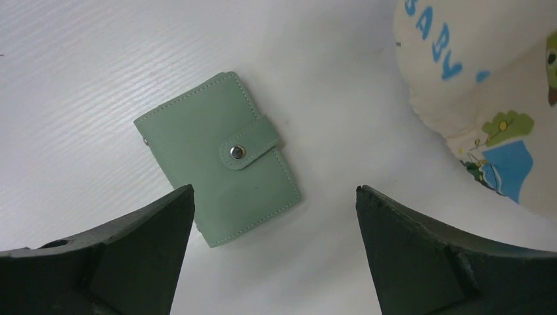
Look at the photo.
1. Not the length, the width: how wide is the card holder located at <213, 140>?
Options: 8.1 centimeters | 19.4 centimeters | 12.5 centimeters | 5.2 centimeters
8.1 centimeters
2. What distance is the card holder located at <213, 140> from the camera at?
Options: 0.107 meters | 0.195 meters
0.195 meters
